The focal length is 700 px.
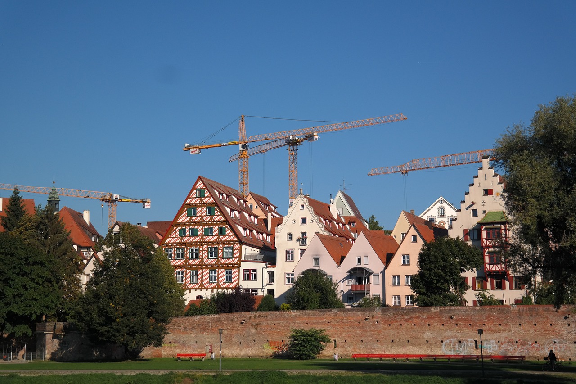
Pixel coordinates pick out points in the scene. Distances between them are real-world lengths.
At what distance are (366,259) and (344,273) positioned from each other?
2.80 meters

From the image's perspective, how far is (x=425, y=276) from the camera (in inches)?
2384

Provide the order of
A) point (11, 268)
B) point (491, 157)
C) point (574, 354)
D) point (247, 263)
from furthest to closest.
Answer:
point (247, 263), point (11, 268), point (574, 354), point (491, 157)

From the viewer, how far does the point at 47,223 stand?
70.2m

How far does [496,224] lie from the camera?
214 ft

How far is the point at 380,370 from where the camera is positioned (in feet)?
142

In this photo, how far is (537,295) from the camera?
181ft

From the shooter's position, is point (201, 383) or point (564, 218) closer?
point (564, 218)

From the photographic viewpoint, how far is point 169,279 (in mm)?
68812

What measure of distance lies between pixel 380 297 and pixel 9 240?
116 ft

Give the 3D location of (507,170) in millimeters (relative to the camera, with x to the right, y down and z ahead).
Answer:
(11095, -1092, 35281)

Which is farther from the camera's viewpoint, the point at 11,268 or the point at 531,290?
the point at 11,268

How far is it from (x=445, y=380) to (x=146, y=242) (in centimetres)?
3249

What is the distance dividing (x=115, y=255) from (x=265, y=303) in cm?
1546

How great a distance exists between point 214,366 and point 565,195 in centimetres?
2697

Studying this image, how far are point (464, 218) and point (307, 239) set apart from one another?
17928 mm

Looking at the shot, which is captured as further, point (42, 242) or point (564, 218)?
point (42, 242)

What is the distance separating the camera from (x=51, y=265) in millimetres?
64938

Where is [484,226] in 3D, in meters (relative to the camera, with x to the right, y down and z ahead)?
(18.65, 3.29, 66.25)

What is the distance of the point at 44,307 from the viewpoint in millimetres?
62188

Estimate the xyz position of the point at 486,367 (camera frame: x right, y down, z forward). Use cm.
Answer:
(1278, 1126, 4488)

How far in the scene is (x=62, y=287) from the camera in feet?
219

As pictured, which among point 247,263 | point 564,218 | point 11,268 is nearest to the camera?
point 564,218
